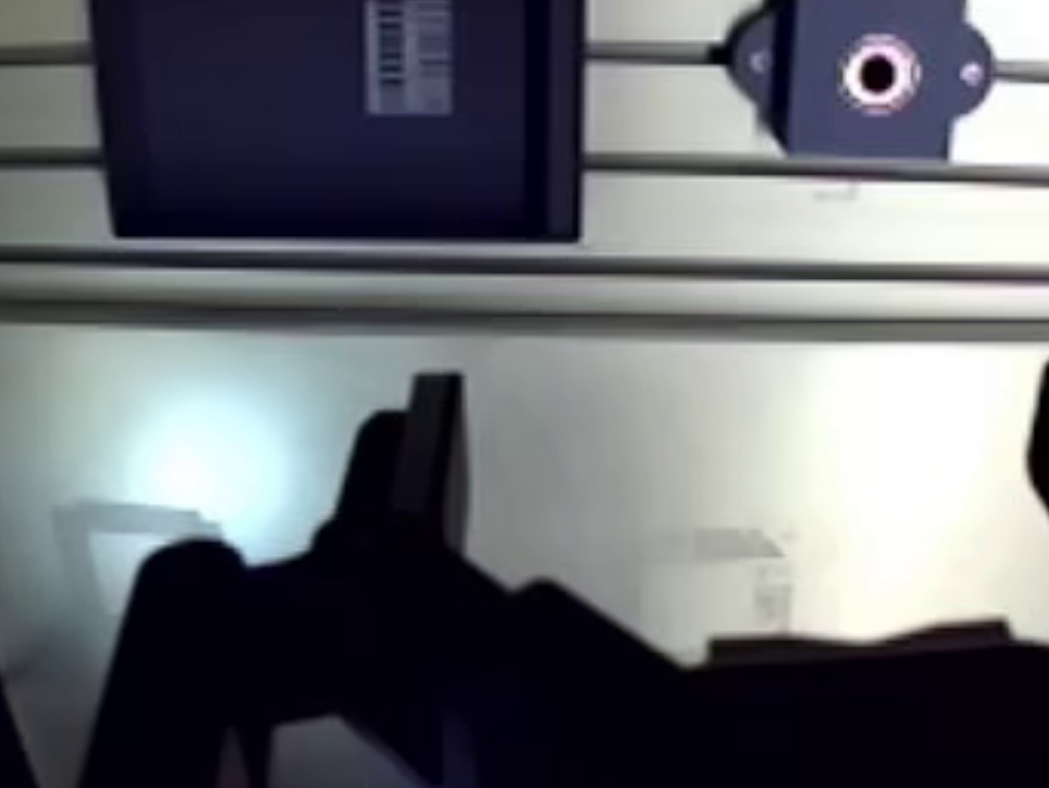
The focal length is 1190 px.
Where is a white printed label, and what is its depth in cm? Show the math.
Location: (407, 23)
Endpoints: (367, 56), (450, 56)
Apparent size = 450 - 367 = 83 px
True size ≈ 3.6 cm
Distance from the camera = focal length * true size / apparent size = 1190 * 3.6 / 83 = 51.6 cm
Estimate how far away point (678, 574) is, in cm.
59.2
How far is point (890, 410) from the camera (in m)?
0.557
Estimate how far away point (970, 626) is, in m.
0.609
